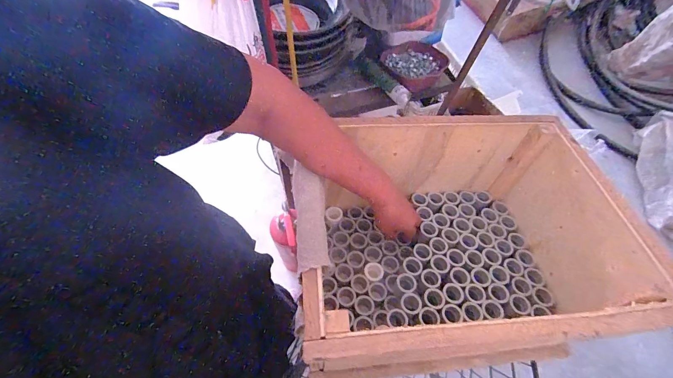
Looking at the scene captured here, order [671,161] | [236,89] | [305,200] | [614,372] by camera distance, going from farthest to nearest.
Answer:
[671,161] → [614,372] → [305,200] → [236,89]

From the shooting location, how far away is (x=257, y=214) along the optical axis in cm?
142.6

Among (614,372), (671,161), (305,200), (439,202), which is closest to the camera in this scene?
(305,200)

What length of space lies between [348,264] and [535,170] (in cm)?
35.6

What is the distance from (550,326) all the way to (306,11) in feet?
3.022

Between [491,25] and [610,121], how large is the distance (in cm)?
155.9

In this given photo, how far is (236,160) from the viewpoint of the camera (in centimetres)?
140.3

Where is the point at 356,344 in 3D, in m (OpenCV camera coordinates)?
(0.018, 0.139, 0.274)

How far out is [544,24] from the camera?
210.2 centimetres

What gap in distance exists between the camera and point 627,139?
168.0cm

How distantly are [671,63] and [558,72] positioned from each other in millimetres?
543

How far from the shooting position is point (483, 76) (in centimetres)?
200.7

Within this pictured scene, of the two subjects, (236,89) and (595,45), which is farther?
(595,45)

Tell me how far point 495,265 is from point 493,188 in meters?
0.158

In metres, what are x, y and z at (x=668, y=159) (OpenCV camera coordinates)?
(1.643, -0.145, 1.520)

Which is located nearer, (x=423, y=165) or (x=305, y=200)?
(x=305, y=200)

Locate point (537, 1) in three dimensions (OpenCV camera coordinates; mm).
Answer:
(1250, -1169, 1914)

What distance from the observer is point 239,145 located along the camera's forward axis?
1.393 metres

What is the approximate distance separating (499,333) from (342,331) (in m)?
0.148

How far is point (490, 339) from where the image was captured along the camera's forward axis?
28.4 centimetres

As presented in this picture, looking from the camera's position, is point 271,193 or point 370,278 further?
point 271,193

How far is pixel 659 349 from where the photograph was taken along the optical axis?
1.240m

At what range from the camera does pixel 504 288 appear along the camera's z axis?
0.495m
